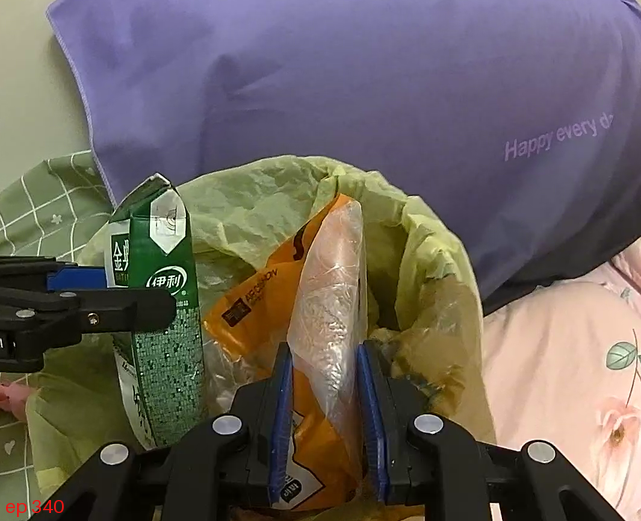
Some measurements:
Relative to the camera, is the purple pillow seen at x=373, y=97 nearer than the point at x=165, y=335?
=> nope
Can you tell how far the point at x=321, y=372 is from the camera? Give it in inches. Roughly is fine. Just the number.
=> 4
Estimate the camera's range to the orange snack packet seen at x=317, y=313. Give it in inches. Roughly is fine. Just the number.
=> 4
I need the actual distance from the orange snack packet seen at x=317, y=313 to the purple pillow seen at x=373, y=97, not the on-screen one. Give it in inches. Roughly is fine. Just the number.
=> 10
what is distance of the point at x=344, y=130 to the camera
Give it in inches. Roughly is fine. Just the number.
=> 12
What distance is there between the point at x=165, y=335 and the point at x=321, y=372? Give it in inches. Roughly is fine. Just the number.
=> 3
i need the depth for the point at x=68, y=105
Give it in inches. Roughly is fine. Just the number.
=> 13
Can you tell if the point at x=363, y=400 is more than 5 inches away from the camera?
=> nope
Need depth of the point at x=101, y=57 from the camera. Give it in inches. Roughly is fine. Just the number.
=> 10
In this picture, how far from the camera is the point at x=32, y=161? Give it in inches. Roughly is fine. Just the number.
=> 13
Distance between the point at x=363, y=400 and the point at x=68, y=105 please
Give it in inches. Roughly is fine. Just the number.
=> 17
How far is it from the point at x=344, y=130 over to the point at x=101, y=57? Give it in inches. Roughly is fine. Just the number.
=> 10
